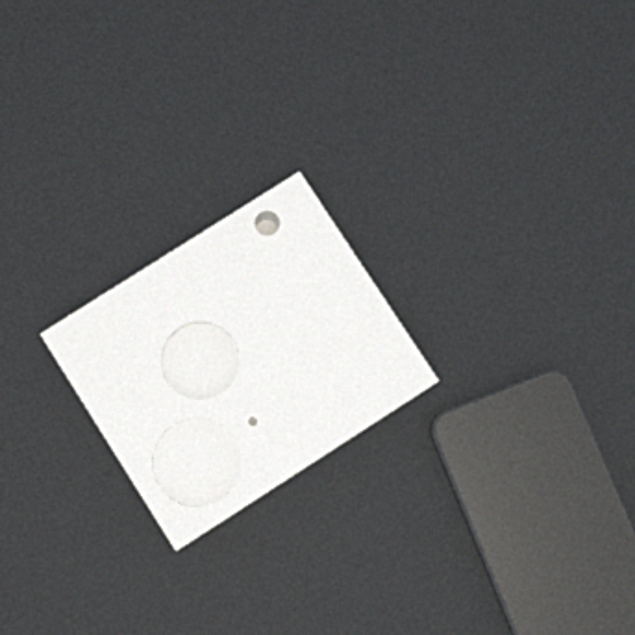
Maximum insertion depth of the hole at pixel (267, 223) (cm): 1.6
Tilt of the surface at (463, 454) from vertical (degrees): 90
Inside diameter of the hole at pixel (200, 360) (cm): 3.8
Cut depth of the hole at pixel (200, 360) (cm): 0.7
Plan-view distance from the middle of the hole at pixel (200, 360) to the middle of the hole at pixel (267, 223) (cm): 7.3
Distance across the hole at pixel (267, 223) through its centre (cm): 1.3
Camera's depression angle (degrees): 79
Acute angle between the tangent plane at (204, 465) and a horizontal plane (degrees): 0
